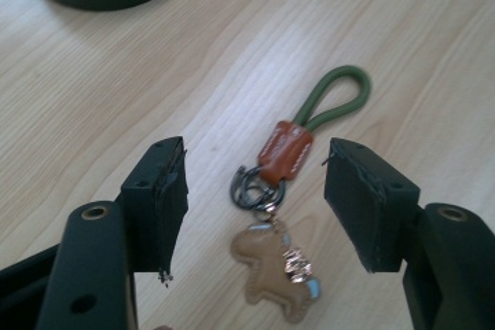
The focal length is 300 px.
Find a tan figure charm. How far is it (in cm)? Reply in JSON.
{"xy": [281, 281], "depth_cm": 17.0}
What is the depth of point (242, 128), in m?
0.201
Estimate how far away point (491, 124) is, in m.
0.201
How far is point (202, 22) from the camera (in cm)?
22.3
